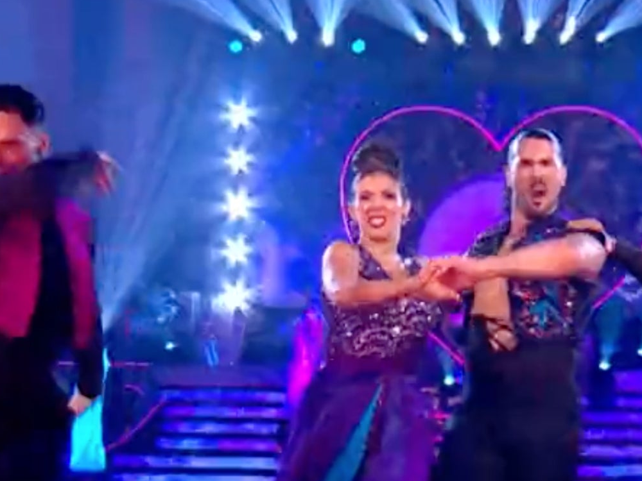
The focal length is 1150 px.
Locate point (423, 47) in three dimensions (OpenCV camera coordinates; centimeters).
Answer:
(159, -293, 1784)

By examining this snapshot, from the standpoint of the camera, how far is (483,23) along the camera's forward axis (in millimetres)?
17291

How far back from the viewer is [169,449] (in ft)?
39.2

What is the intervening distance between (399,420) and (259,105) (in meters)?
14.9

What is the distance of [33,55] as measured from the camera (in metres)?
14.6

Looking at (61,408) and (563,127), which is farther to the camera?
(563,127)

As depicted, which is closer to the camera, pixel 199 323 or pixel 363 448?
pixel 363 448

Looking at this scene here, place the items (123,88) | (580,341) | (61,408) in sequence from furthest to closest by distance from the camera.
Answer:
(123,88)
(580,341)
(61,408)

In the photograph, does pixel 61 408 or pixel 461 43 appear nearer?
pixel 61 408

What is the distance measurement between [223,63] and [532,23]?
184 inches

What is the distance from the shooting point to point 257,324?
683 inches

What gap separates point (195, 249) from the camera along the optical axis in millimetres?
17432

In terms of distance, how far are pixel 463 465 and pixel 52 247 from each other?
1.22m

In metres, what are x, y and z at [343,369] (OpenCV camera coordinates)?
(0.07, 0.38, 3.35)

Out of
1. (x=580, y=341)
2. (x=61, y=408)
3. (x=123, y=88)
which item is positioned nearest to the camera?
(x=61, y=408)

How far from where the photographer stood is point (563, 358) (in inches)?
129

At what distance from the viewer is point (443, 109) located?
54.3ft

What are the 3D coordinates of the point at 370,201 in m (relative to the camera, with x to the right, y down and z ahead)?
(0.15, -0.11, 3.36)

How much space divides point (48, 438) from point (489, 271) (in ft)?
3.87

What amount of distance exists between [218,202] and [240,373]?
5.02m

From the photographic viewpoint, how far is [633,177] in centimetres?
1671

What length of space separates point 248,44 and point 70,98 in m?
3.30

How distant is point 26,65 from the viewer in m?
14.3
